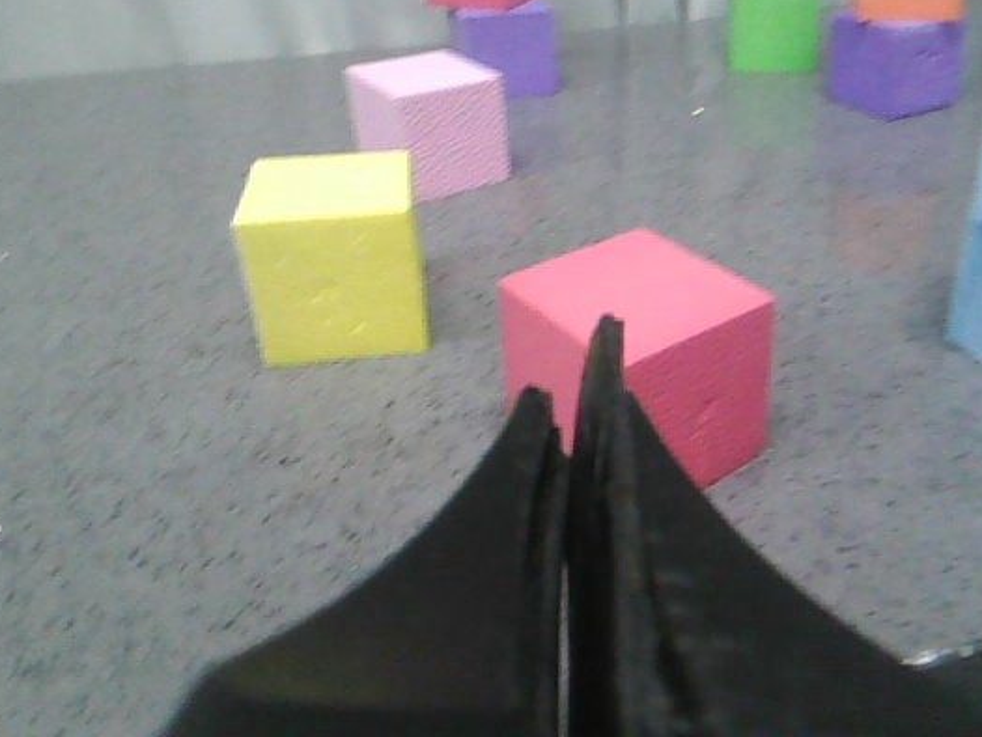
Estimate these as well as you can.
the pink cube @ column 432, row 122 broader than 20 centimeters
nope
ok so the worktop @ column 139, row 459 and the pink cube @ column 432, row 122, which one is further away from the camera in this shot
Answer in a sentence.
Seen from the camera, of the worktop @ column 139, row 459 and the pink cube @ column 432, row 122 the further one is the pink cube.
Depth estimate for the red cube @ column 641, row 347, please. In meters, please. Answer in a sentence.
Looking through the camera, the red cube @ column 641, row 347 is about 0.246 meters away.
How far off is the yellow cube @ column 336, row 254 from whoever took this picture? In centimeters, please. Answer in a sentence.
Relative to the camera, the yellow cube @ column 336, row 254 sits at a depth of 32.6 centimeters.
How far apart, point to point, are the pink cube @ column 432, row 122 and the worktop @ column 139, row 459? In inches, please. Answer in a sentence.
The straight-line distance between the pink cube @ column 432, row 122 and the worktop @ column 139, row 459 is 8.7 inches.
